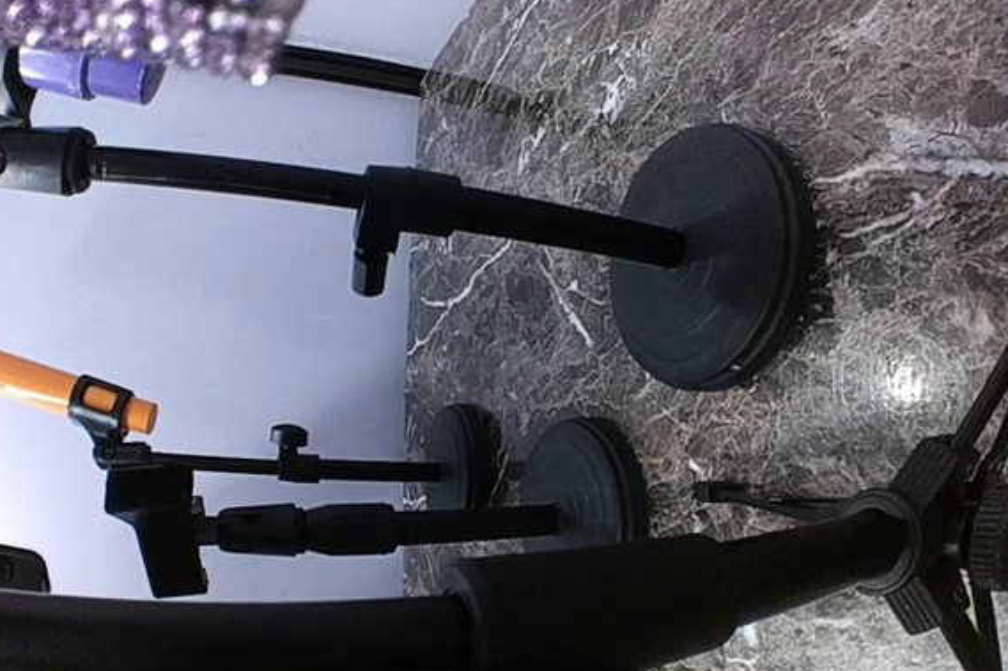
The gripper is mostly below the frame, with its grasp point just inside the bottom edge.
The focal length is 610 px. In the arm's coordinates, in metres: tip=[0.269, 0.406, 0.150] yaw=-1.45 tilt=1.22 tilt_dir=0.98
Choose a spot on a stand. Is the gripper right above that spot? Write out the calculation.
Stand: at (707, 248)
Going straight down, the gripper lands at: (909, 563)
Offset right in the picture ≈ -0.061 m
Offset up in the picture ≈ 0.119 m
Picture right, in the arm's axes = (cos(yaw), sin(yaw)) = (cos(-1.45), sin(-1.45)) = (0.121, -0.993)
Picture up, in the arm's axes = (-sin(yaw), cos(yaw)) = (0.993, 0.121)
Move = offset right · picture right + offset up · picture up = -0.061 · (0.121, -0.993) + 0.119 · (0.993, 0.121) = (0.111, 0.075) m
Goal = tip + move = (0.269, 0.406) + (0.111, 0.075) = (0.380, 0.481) m
Length of the move = √(0.111² + 0.075²) = 0.134 m
Lined up (within 0.02 m)? 0.134 ≥ 0.02, so no
